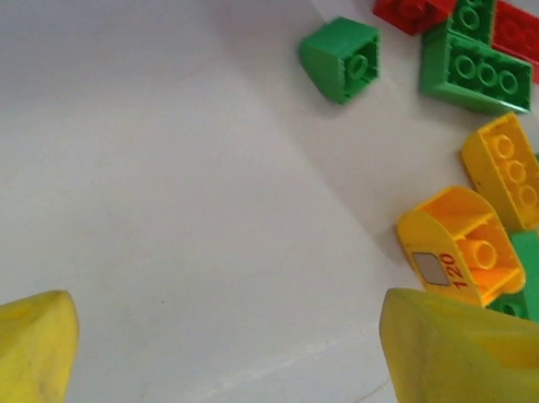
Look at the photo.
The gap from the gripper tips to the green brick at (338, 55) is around 15.6 cm.
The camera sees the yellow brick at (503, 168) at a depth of 24.6 cm.
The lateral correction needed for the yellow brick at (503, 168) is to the right.
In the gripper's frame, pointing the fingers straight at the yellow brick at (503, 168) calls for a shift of 16.0 cm right and 4.3 cm down.
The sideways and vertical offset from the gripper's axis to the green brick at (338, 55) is 5.5 cm right and 2.3 cm up.
